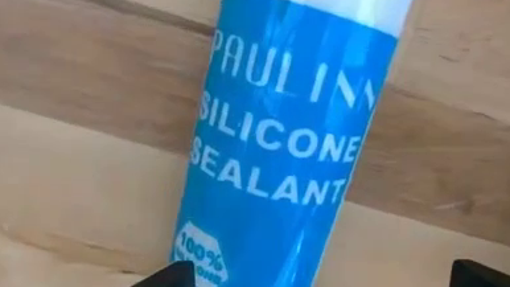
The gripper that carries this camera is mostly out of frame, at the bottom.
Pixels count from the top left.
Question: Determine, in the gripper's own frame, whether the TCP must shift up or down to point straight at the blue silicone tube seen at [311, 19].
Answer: up

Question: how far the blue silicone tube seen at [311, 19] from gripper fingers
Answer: about 6.1 cm

